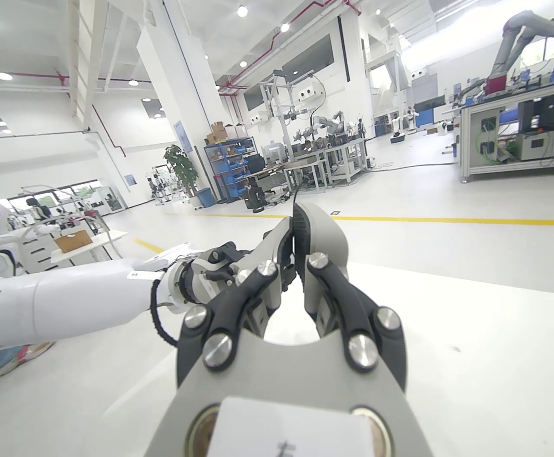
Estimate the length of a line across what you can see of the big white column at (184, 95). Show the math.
Actual size ≈ 116.5 cm
Endpoints: (162, 105), (214, 82)
Size in the image = √((214 - 162)² + (105 - 82)²) = 57 px
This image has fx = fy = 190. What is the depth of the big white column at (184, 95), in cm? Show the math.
Depth = focal length × actual size / size in the image = 190 × 116.5 / 57 = 388.3 cm
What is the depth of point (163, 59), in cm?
352.6
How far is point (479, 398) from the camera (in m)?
0.252
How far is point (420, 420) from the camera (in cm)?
24.8
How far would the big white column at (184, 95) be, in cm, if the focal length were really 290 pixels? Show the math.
Depth = focal length × actual size / size in the image = 290 × 116.5 / 57 = 592.7 cm
